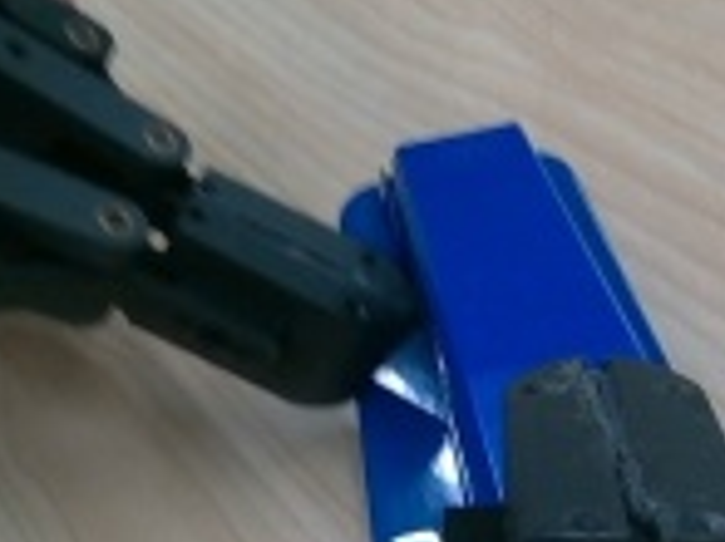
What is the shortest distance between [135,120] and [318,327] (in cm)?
4.2

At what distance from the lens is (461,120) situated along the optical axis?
246 mm

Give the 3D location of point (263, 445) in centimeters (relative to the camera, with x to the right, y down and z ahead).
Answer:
(-1.7, 3.2, 19.4)

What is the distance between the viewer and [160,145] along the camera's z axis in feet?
0.566

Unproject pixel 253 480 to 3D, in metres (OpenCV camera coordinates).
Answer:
(-0.019, 0.037, 0.190)

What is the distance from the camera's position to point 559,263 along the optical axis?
0.526 ft

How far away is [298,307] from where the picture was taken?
0.165 meters

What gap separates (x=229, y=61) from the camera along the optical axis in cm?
27.5

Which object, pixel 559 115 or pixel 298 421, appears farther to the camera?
pixel 559 115

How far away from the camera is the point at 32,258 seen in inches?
6.09

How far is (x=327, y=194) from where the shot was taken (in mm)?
237

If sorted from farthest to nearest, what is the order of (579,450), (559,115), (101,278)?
(559,115)
(101,278)
(579,450)

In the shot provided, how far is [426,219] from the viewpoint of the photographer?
17.4cm

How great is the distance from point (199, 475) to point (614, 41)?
143 millimetres

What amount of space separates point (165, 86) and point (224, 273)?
0.121 m

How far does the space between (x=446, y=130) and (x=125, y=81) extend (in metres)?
0.082

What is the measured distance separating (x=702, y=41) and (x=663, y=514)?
7.91 inches

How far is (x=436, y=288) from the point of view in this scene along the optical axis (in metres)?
0.163

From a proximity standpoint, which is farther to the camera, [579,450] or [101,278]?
[101,278]

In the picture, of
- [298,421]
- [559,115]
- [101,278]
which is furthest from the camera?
[559,115]

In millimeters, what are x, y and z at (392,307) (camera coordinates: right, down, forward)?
(5, 6, 171)

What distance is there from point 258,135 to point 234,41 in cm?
3.8
